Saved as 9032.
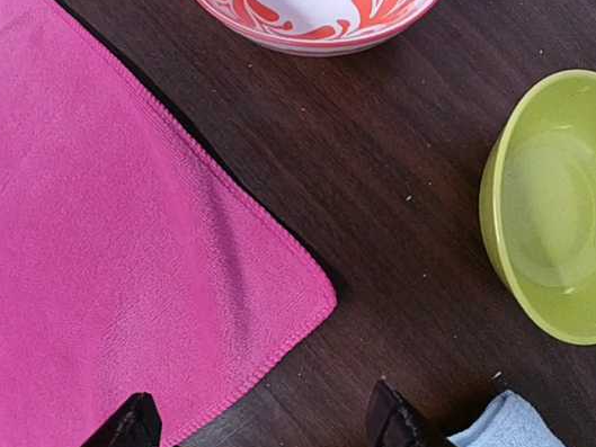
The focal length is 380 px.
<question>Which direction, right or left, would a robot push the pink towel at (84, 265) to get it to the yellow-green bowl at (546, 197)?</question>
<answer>right</answer>
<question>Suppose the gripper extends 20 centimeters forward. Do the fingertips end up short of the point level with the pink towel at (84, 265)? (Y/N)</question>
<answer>N</answer>
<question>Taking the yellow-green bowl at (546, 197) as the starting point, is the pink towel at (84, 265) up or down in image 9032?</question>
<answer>down</answer>
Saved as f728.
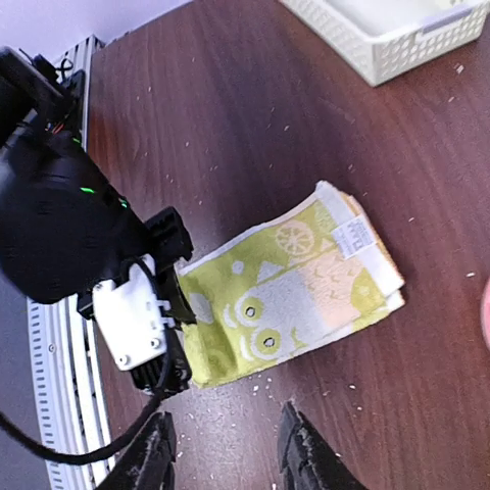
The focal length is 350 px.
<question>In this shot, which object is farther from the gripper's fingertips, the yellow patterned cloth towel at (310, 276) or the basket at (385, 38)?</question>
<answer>the basket</answer>
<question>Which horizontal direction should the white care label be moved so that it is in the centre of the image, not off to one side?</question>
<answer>left</answer>
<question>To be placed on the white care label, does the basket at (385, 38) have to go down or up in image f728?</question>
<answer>down</answer>
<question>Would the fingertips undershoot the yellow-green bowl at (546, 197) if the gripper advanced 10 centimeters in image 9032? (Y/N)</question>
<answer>N</answer>
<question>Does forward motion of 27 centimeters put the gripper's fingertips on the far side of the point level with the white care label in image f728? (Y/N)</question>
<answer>Y</answer>
